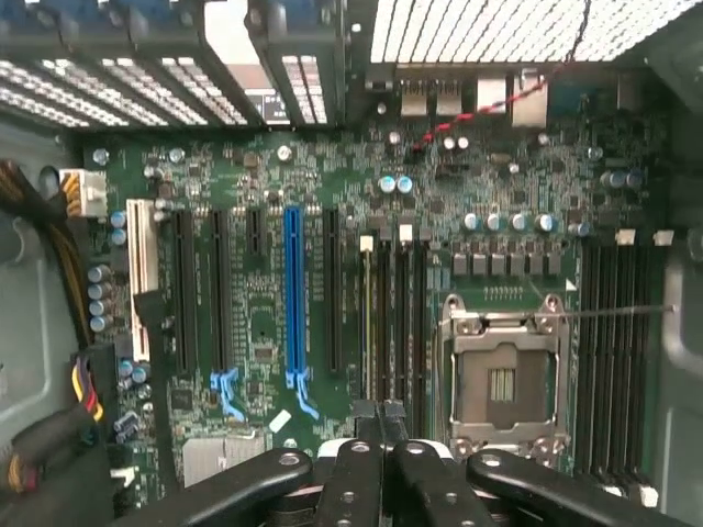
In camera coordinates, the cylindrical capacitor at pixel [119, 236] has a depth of 231 millimetres.
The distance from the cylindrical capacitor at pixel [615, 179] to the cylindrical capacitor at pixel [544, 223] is 45 millimetres.
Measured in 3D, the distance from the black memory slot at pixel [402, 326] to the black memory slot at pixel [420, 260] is 38 millimetres.
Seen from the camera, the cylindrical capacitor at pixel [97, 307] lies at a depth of 234 millimetres.
